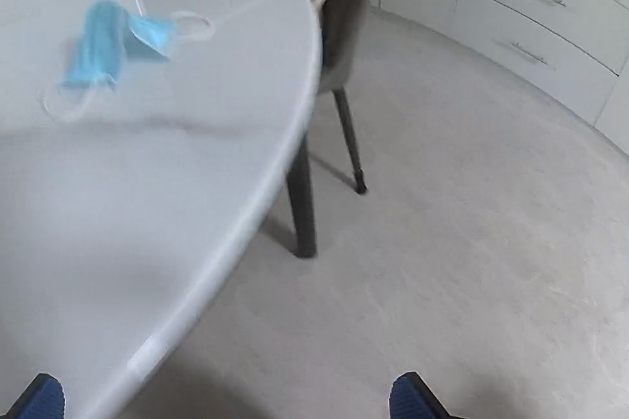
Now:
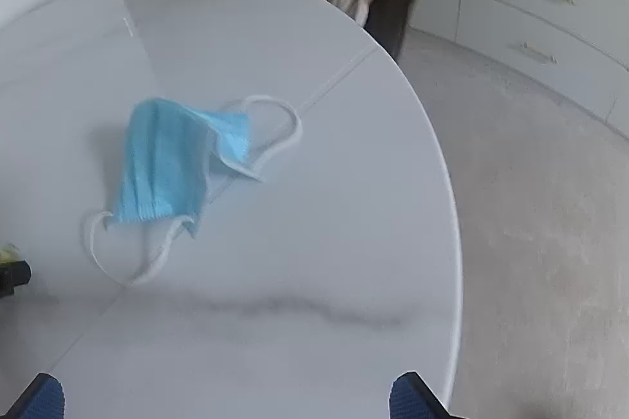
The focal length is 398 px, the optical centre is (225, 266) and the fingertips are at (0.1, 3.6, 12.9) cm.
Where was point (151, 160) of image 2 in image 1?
[92, 40]
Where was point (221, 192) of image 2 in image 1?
[141, 66]
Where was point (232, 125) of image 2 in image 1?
[157, 25]
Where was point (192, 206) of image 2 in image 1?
[114, 68]
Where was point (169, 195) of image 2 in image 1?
[101, 63]
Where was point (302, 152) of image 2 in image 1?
[211, 46]
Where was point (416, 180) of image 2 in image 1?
[287, 64]
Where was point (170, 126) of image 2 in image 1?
[105, 14]
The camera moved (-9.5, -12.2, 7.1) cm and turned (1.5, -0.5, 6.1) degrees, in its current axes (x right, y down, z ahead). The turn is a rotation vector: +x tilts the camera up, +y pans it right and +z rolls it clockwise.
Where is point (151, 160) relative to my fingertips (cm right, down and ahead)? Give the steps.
In image 1: (92, 40)
Lens distortion: too large to triangulate
Depth ≈ 25.7 cm
Right of the camera ≈ -5.0 cm
Down from the camera ≈ -7.1 cm
Offset = (right, down, depth) − fingertips = (-5.0, -7.1, 25.7) − (0.1, 3.6, 12.9) = (-5.1, -10.7, 12.8) cm
Is that point where the fingertips would close? no
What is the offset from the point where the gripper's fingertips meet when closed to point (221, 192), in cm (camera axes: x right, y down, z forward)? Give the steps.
In image 1: (141, 66)
Lens distortion: too large to triangulate
Depth ≈ 28.3 cm
Right of the camera = (x − centre x) × depth / focal length = (221 − 225) × 28.3 / 398 = -0.3 cm
Down from the camera = (y − centre y) × depth / focal length = (192 − 266) × 28.3 / 398 = -5.3 cm
Offset = (right, down, depth) − fingertips = (-0.3, -5.3, 28.3) − (0.1, 3.6, 12.9) = (-0.4, -8.9, 15.4) cm
Is that point where the fingertips would close? no
